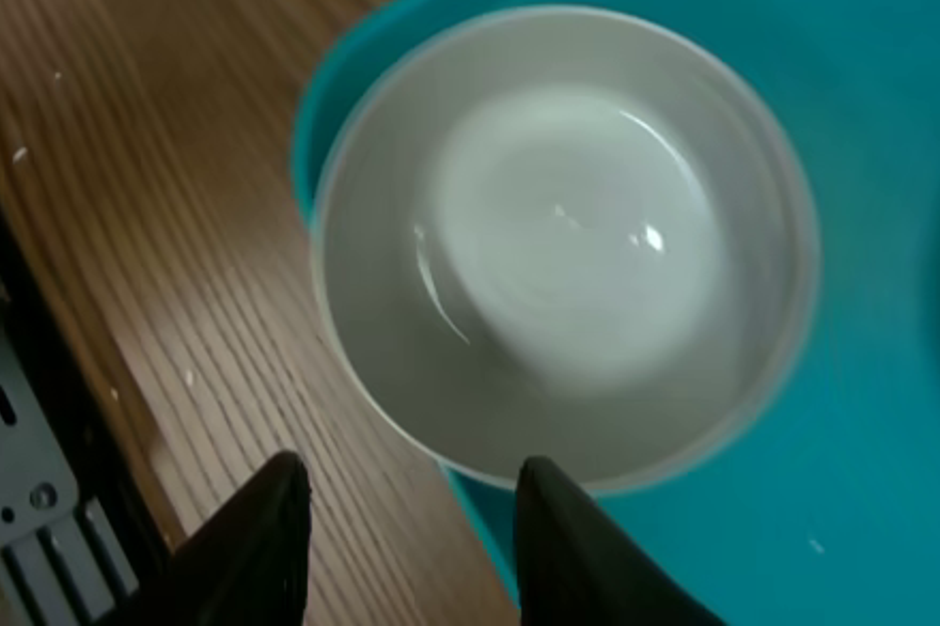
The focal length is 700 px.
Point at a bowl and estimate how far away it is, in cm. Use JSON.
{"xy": [569, 227], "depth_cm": 21.1}
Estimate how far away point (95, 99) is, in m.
0.254
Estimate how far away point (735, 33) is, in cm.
19.8
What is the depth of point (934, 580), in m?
0.193
